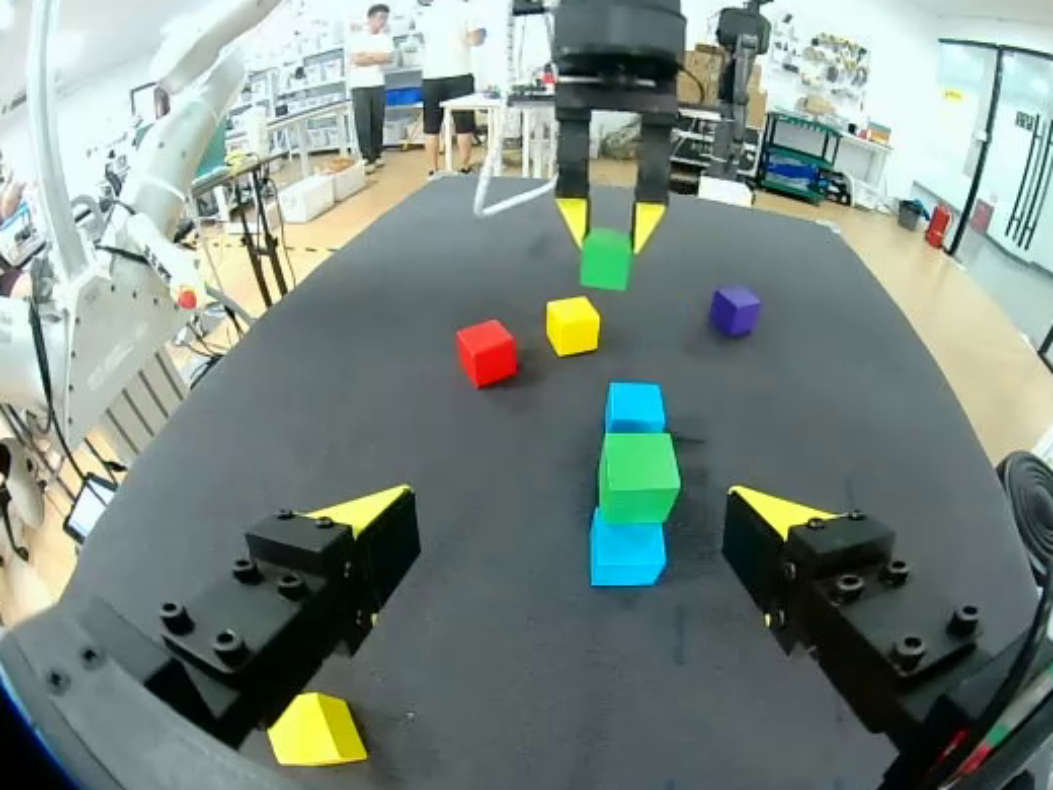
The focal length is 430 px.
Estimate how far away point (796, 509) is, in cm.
8.6
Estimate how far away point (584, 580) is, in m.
0.183
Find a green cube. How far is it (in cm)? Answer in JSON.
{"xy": [638, 460], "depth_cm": 17.4}
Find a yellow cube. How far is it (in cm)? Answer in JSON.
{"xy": [570, 319], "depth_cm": 30.5}
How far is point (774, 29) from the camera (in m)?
3.062
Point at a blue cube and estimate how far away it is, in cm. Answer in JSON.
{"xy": [634, 410], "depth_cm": 23.7}
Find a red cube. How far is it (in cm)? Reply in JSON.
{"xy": [489, 357], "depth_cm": 27.5}
